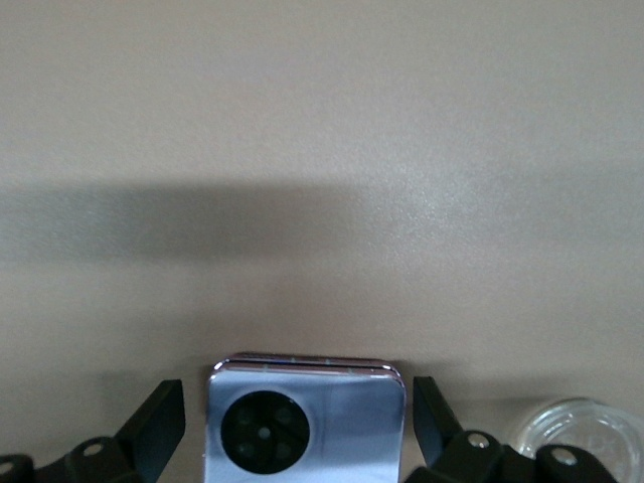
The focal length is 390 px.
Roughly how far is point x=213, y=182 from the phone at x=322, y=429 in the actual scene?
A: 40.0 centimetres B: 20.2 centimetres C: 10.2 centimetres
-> C
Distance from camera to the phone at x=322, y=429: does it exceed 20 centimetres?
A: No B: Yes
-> A
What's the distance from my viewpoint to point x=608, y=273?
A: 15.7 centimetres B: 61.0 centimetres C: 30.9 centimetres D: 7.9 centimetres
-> A
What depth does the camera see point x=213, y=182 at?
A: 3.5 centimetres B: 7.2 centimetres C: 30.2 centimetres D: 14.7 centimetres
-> D
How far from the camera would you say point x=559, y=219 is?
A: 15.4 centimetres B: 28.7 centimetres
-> A
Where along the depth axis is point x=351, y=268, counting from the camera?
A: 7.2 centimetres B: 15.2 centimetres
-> B
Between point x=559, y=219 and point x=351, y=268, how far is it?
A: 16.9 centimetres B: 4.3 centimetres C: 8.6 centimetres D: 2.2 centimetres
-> C
